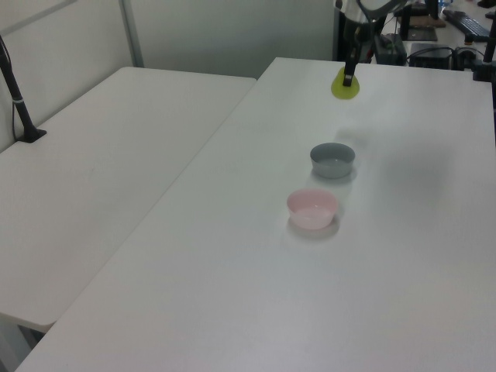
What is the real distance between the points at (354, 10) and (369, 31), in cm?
7.1
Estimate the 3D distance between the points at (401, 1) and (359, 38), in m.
0.214
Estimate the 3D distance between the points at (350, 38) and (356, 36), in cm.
1.8
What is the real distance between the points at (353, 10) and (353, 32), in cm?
5.8
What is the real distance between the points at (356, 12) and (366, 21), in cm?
3.5
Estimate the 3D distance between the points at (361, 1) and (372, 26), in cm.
16.8
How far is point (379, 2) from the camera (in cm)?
102.1
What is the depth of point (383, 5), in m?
1.022
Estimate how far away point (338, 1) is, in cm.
122.3
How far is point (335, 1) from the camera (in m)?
1.236
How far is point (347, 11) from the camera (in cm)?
118.7
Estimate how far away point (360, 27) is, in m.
1.193
